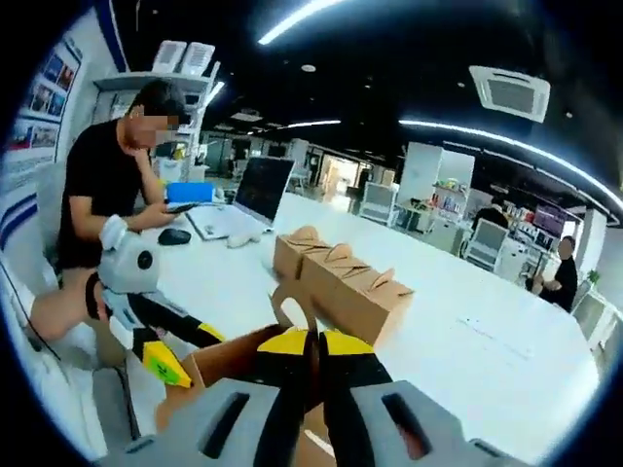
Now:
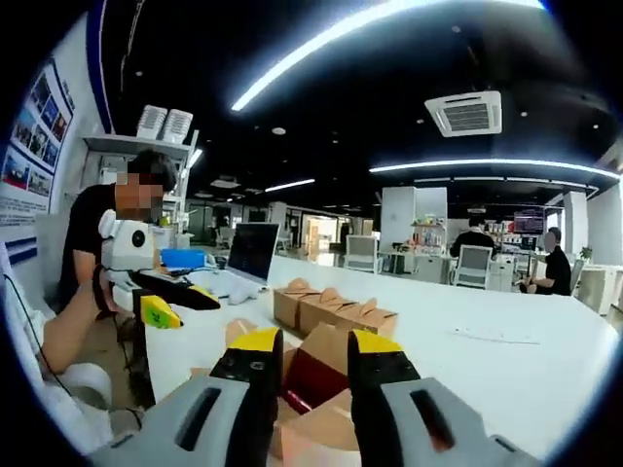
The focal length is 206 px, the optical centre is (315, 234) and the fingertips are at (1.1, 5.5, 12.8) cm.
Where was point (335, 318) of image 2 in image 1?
[340, 284]
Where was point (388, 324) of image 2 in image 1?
[402, 304]
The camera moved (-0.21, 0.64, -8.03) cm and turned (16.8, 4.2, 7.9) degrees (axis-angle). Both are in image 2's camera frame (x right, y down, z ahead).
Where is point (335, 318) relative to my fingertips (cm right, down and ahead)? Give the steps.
In image 1: (340, 284)
Lens distortion: too large to triangulate
Depth ≈ 36.7 cm
Right of the camera ≈ 3.8 cm
Down from the camera ≈ 16.0 cm
Offset = (right, down, depth) − fingertips = (3.8, 16.0, 36.7) − (1.1, 5.5, 12.8) = (2.7, 10.5, 23.9) cm
Would the fingertips close on that exact spot? no
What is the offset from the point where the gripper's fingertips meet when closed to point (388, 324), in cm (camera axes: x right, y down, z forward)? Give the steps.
In image 1: (402, 304)
Lens distortion: too large to triangulate
Depth ≈ 33.4 cm
Right of the camera ≈ 13.5 cm
Down from the camera ≈ 16.4 cm
Offset = (right, down, depth) − fingertips = (13.5, 16.4, 33.4) − (1.1, 5.5, 12.8) = (12.4, 10.9, 20.6) cm
Would the fingertips close on that exact spot? no
